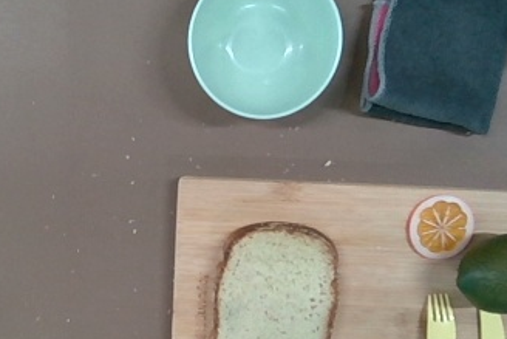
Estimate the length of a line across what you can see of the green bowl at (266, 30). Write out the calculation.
Real size ≈ 11.8 cm
Edges: (189, 39), (342, 39)
Size in the image = 342 − 189 = 153 px
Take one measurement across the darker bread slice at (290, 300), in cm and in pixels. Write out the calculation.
Real size ≈ 10.7 cm
Edges: (217, 294), (336, 304)
Size in the image = √((336 − 217)² + (304 − 294)²) = 119 px
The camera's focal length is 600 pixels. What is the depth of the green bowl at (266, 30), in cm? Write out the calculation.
Depth = focal length × real size ÷ size in the image = 600 × 11.8 ÷ 153 = 46.3 cm
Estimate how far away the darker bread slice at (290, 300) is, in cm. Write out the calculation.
Depth = focal length × real size ÷ size in the image = 600 × 10.7 ÷ 119 = 53.9 cm
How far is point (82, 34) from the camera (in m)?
0.516
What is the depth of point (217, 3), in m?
0.473
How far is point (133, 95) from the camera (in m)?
0.525
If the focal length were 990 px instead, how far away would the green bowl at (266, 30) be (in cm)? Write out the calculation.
Depth = focal length × real size ÷ size in the image = 990 × 11.8 ÷ 153 = 76.4 cm
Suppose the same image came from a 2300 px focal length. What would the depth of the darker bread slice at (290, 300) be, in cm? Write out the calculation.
Depth = focal length × real size ÷ size in the image = 2300 × 10.7 ÷ 119 = 206.8 cm
